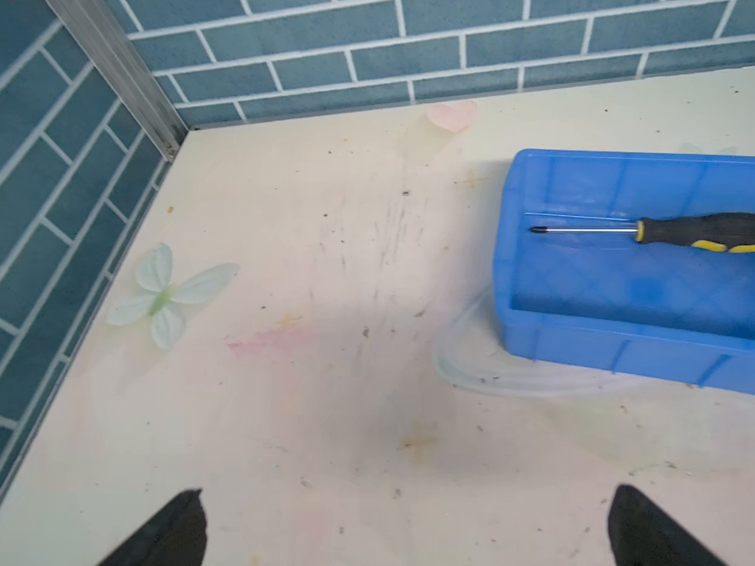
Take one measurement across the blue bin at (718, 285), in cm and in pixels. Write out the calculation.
Physical size ≈ 13.5 cm
Opposite edges: (715, 387), (723, 156)
Size in the image = sqrt((723 - 715)^2 + (387 - 156)^2) = 231 px
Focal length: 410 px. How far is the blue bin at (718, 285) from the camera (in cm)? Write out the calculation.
Depth = focal length * physical size / size in the image = 410 * 13.5 / 231 = 24.0 cm
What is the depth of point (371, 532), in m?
0.231
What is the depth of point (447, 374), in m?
0.274
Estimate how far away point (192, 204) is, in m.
0.414
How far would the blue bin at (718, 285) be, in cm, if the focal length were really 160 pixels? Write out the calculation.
Depth = focal length * physical size / size in the image = 160 * 13.5 / 231 = 9.4 cm
